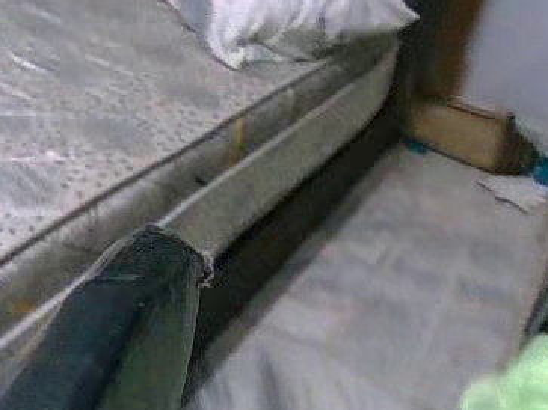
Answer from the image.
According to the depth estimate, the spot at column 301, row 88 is 0.997 meters from the camera.
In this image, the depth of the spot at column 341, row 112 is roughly 1.154 meters.
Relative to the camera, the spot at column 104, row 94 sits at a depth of 0.867 meters.
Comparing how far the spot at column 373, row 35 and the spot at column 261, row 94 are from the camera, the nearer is the spot at column 261, row 94.
